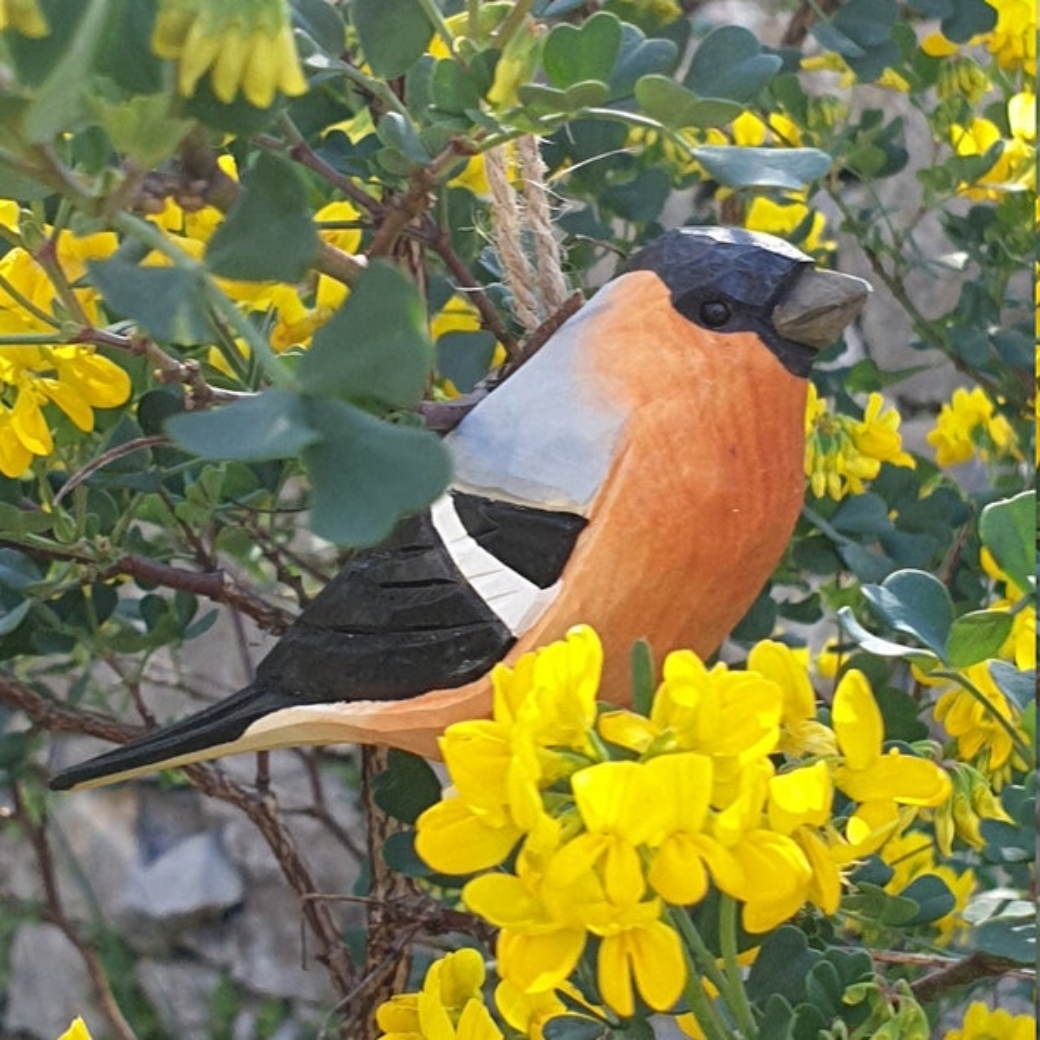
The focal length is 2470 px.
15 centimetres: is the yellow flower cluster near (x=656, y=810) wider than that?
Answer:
No.
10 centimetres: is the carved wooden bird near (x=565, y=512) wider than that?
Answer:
No.
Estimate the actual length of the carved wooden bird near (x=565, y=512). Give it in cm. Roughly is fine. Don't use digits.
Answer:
Fourteen centimetres.
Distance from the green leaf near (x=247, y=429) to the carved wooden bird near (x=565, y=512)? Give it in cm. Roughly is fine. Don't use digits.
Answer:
Eight centimetres.
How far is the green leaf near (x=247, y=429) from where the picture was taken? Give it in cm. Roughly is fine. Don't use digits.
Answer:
Twenty-seven centimetres.
